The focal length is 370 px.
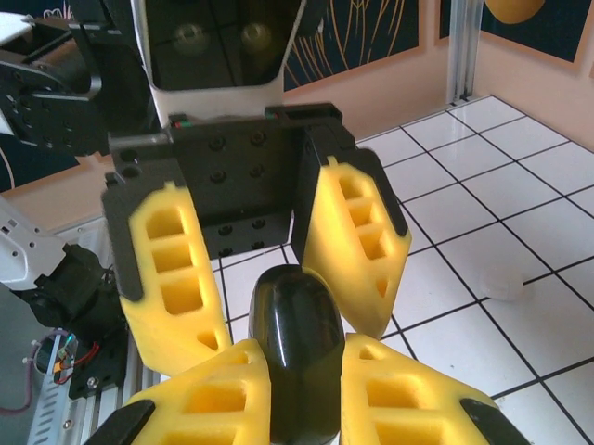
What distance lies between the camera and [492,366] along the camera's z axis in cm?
37.8

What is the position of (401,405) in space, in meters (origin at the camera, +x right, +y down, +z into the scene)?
(0.020, 0.035, 0.071)

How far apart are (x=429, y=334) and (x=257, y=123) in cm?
36.2

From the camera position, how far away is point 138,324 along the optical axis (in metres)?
0.097

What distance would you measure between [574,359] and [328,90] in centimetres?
58.9

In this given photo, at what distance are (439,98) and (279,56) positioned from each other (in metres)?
0.806

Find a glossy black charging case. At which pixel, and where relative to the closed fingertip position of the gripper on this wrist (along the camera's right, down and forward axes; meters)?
[297,343], offset (-0.002, -0.009, -0.013)

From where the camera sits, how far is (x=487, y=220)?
20.28 inches

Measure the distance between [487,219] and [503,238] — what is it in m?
0.040

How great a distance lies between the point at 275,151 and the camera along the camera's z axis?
0.150 metres

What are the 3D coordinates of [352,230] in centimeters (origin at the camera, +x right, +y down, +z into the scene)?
(1.9, 0.1, 12.5)

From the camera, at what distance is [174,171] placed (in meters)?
0.120

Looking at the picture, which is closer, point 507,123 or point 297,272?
point 297,272

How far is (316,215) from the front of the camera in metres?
0.142

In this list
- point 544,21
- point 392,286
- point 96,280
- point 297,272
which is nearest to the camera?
point 297,272

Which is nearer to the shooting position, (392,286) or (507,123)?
(392,286)

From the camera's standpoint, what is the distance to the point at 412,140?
69.1 cm

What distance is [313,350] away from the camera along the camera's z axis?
79 millimetres
